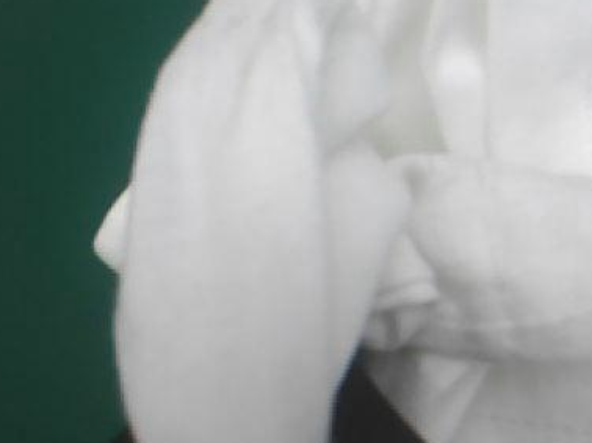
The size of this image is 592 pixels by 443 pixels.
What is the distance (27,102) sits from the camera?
298 millimetres

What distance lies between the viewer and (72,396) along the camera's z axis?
26.3 cm

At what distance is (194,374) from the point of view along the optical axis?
85 mm

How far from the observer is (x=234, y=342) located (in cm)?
8.5

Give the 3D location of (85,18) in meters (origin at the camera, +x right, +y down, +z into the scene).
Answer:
(-0.079, -0.076, 0.282)

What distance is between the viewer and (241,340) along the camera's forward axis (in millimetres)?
85

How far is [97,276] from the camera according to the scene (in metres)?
0.263

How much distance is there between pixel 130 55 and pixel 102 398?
11.6cm

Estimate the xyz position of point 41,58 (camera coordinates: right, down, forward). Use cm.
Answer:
(-10.0, -6.4, 29.5)

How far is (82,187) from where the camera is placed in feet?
0.893

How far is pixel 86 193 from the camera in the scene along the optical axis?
271mm

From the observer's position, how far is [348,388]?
94 mm

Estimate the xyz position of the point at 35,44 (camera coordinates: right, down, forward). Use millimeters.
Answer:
(-104, -70, 299)

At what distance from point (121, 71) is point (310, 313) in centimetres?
20.0
